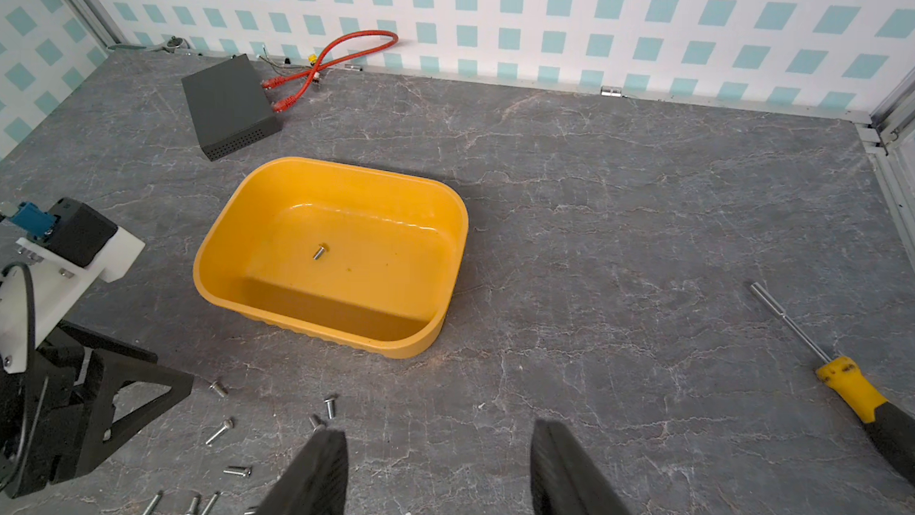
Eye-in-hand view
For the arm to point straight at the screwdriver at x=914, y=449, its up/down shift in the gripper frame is 17.7 cm down.
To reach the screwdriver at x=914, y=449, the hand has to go right.
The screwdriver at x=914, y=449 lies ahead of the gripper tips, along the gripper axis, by 13.6 cm.
